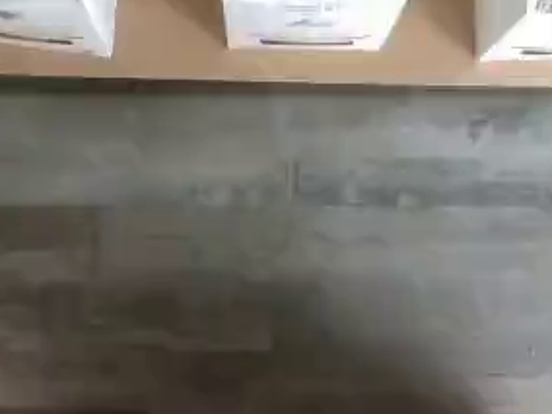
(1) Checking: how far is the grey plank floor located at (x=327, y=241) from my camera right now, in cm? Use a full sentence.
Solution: Looking through the camera, the grey plank floor located at (x=327, y=241) is about 99.2 cm away.
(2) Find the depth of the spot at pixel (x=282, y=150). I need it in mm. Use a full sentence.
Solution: The spot at pixel (x=282, y=150) lies at roughly 998 mm from the camera.
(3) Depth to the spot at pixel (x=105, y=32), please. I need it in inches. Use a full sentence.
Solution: The estimated depth of the spot at pixel (x=105, y=32) from the camera is 35.1 in.
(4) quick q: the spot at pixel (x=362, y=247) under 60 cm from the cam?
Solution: No.
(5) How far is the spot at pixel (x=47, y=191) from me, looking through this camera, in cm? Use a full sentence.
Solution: The spot at pixel (x=47, y=191) has a depth from the camera of 99.3 cm.
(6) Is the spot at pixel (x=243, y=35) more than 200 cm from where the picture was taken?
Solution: No.
